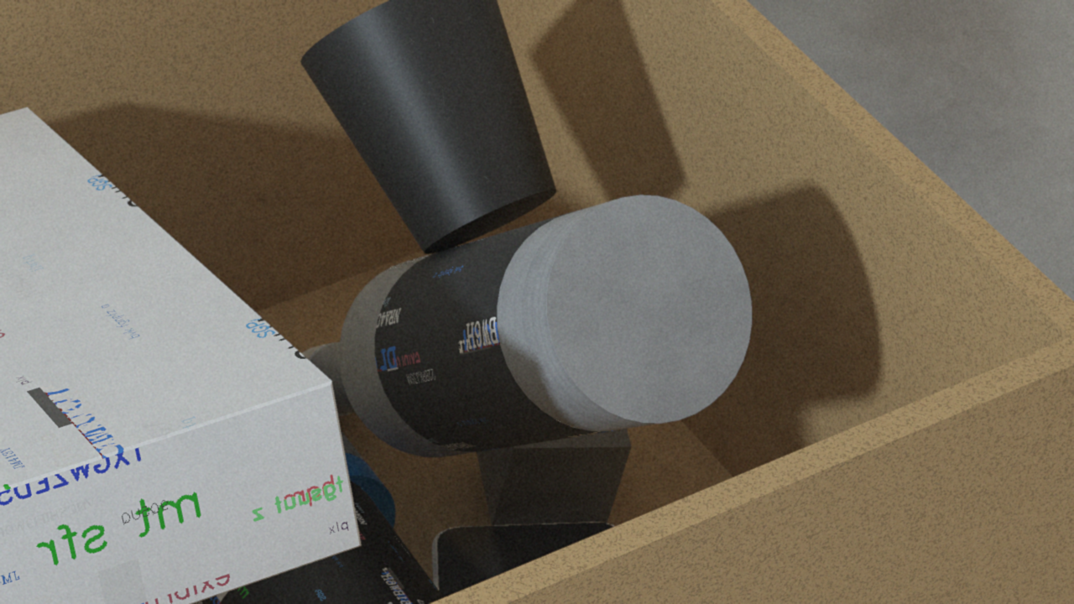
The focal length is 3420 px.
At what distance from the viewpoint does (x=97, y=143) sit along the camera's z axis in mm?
1355

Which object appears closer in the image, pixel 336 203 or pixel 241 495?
pixel 241 495

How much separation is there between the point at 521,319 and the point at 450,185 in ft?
0.320

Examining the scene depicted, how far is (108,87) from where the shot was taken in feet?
4.401

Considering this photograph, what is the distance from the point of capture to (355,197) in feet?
4.744

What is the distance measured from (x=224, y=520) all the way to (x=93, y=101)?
1.165ft

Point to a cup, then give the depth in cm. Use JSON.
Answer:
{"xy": [436, 115], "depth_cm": 121.4}

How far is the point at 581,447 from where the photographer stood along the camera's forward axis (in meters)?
1.317

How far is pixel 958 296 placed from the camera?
3.830ft

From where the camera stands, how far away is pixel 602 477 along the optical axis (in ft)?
4.376

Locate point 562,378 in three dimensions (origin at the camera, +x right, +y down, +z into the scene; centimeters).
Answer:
(0.8, 2.5, 112.2)

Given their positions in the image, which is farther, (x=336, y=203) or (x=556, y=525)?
(x=336, y=203)

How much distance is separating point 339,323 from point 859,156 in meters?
0.326

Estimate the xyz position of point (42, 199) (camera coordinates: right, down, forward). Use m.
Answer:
(-0.173, -0.036, 1.199)

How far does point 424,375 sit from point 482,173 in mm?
75

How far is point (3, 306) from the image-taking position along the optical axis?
43.92 inches

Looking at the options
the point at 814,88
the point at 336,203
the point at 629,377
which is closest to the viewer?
the point at 629,377

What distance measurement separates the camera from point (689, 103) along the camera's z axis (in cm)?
129.8
